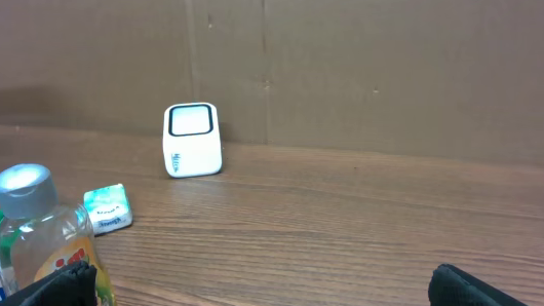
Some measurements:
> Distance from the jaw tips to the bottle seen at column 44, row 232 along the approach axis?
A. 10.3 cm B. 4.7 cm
A. 10.3 cm
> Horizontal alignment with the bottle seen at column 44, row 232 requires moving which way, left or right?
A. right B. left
B. left
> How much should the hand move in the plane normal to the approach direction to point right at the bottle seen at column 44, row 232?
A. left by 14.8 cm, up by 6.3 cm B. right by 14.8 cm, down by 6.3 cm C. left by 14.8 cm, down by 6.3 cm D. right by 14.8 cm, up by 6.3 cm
C. left by 14.8 cm, down by 6.3 cm
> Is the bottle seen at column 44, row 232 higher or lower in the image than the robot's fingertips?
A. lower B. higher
B. higher
